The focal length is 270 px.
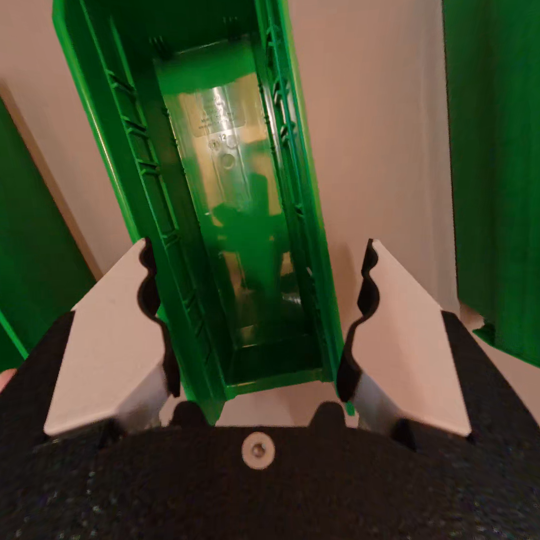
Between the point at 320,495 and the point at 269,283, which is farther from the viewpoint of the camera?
the point at 269,283

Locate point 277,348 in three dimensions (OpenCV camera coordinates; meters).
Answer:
(0.007, 0.076, 0.268)

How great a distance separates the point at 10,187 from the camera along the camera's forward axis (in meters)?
0.190

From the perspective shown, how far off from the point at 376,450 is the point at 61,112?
299 millimetres

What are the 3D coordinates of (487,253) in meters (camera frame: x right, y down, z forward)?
(0.167, -0.014, 0.216)

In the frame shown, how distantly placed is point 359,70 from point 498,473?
0.832 ft

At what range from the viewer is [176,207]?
19.8 cm

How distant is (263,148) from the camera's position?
0.227 meters

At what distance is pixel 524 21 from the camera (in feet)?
0.477

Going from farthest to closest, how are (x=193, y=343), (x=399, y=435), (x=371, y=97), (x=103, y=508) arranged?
(x=371, y=97)
(x=193, y=343)
(x=399, y=435)
(x=103, y=508)

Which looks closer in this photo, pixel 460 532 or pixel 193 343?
pixel 460 532

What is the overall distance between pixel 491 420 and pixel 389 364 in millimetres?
21

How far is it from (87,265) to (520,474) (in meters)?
0.299

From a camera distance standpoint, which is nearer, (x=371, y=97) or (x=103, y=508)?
(x=103, y=508)

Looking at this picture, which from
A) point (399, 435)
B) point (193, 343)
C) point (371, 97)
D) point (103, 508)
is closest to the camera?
point (103, 508)

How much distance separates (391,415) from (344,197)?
207mm

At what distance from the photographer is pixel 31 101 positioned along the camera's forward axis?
0.691 feet

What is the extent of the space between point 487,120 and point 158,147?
225 mm

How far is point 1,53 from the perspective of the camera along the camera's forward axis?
0.200 metres

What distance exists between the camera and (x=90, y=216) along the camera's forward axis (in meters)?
0.239

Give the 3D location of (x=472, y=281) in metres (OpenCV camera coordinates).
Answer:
(0.175, 0.009, 0.244)

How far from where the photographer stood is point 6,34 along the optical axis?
197mm

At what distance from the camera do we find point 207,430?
5.3 cm
